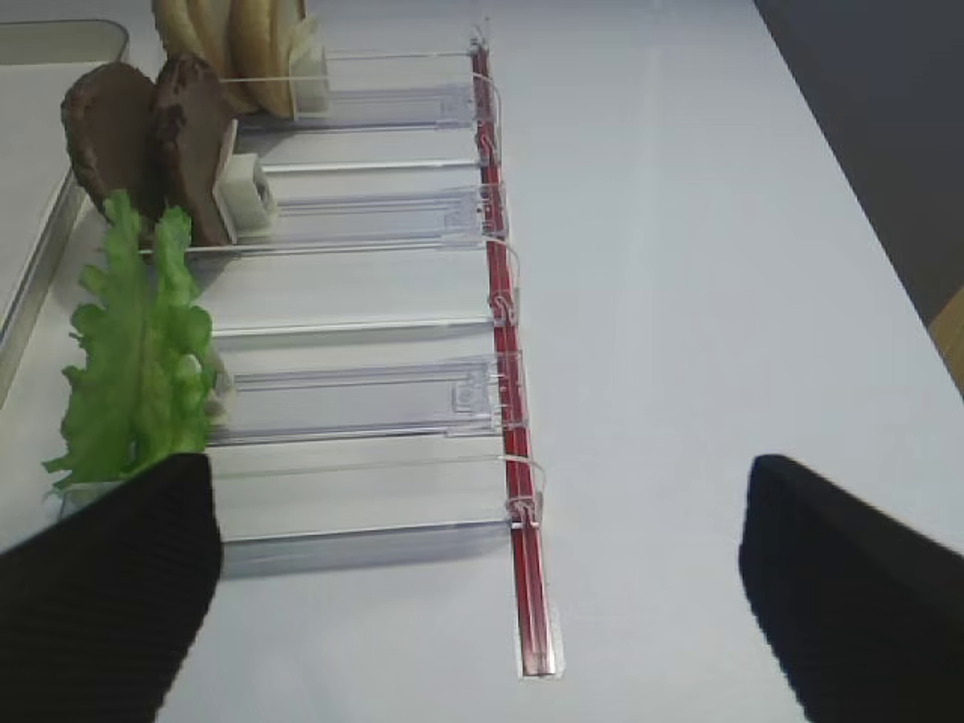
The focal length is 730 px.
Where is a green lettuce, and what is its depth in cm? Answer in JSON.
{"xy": [139, 398], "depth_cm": 25.7}
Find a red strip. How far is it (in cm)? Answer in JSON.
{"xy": [527, 543], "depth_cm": 29.3}
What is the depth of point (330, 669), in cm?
26.5
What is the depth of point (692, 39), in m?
0.512
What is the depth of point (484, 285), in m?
0.375
